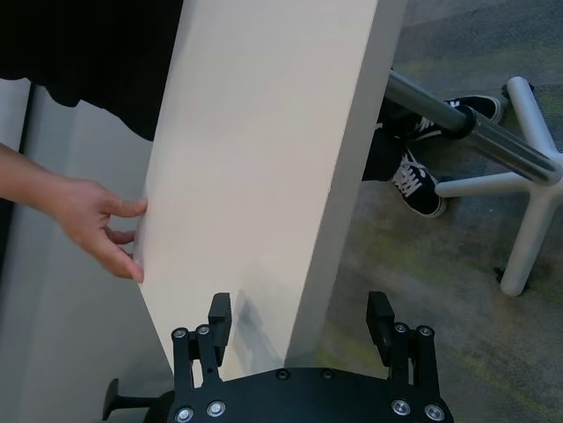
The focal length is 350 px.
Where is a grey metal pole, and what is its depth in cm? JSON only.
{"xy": [489, 138], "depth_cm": 50.4}
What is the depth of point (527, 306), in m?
0.745
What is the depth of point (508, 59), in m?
0.860
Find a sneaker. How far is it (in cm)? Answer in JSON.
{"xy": [413, 180], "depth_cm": 95.0}
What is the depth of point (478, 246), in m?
0.851
